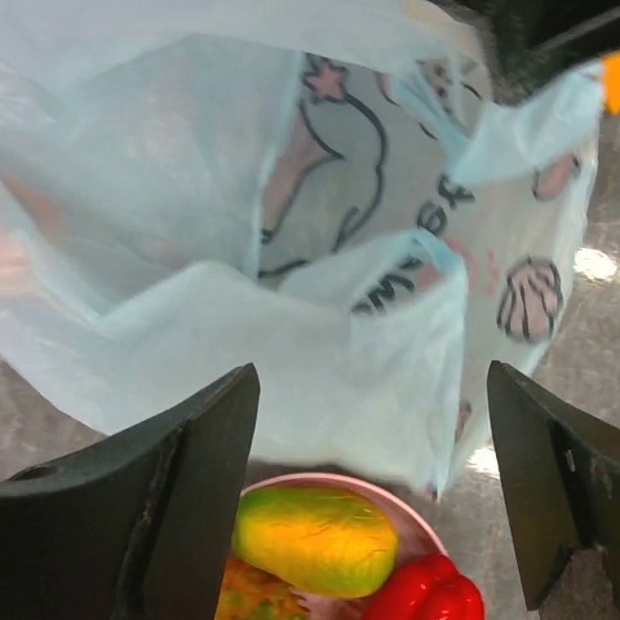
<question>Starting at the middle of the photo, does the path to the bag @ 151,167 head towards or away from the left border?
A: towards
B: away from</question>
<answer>A</answer>
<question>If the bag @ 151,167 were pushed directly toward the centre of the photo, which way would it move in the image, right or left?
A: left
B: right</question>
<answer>B</answer>
